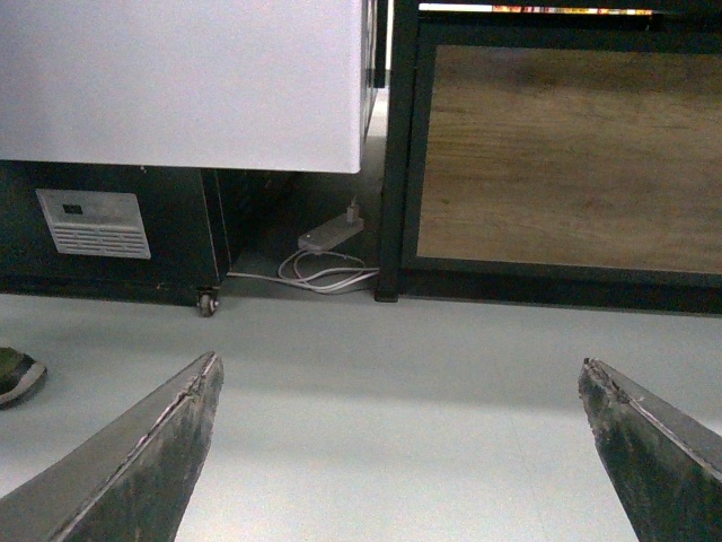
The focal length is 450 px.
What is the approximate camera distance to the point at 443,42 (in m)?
0.783

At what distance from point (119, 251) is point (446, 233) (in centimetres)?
70.0

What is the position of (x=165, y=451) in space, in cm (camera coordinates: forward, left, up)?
(7.6, 3.3, -3.0)

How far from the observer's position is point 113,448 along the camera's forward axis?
0.227 ft

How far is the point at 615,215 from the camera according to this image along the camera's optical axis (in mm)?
915

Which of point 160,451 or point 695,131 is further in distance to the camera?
point 695,131

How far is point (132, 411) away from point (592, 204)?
988mm

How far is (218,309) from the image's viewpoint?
1.005 m

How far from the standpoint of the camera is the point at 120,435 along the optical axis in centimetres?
7.2

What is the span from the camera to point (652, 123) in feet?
2.702

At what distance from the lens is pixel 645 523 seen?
0.081 m

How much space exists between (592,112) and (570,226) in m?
0.227

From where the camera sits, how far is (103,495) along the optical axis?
62 mm

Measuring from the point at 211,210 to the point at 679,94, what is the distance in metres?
0.907

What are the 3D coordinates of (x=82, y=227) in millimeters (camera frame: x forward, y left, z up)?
(931, 579, 102)

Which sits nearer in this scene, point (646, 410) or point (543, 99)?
point (646, 410)

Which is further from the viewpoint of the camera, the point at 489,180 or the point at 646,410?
the point at 489,180
